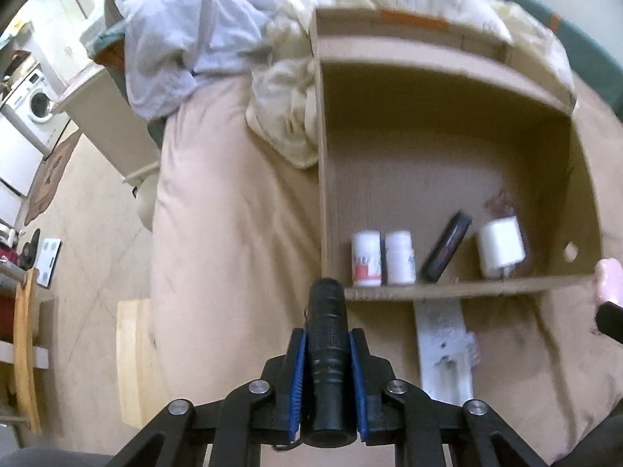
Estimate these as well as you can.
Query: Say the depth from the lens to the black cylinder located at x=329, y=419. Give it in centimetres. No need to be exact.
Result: 8 centimetres.
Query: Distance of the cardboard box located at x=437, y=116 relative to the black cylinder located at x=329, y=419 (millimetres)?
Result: 288 millimetres.
